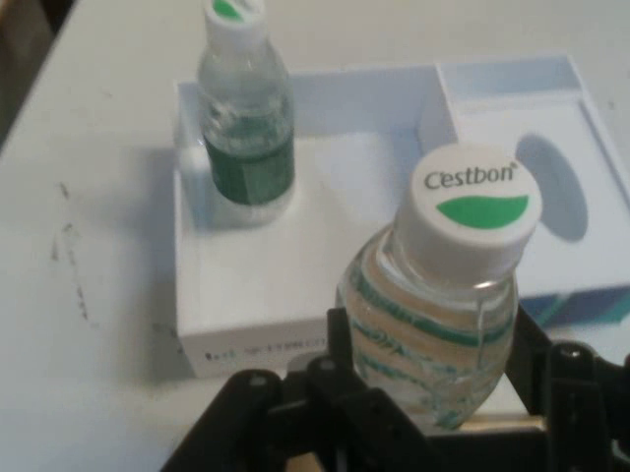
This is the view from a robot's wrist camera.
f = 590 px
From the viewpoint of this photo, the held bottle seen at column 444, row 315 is 148 mm away.
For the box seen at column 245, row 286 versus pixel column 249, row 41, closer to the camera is pixel column 249, row 41.
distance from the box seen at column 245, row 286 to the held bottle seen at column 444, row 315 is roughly 299 mm
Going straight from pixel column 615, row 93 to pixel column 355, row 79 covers 263 mm.
